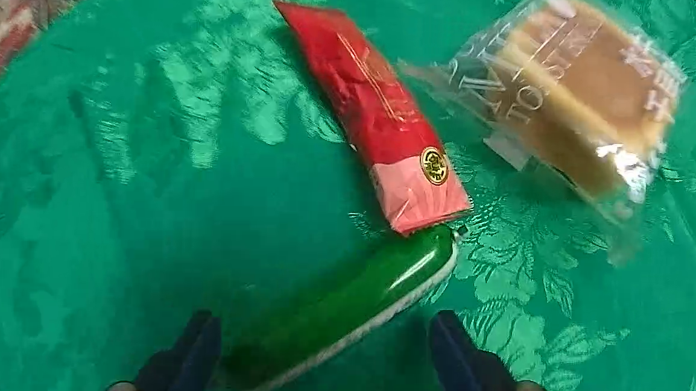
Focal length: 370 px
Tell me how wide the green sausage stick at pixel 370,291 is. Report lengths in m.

~0.024 m

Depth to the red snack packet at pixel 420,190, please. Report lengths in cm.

~12.7 cm

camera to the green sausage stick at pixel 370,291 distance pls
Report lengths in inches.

~4.7 in

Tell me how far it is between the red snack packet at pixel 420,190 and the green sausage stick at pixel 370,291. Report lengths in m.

~0.039 m

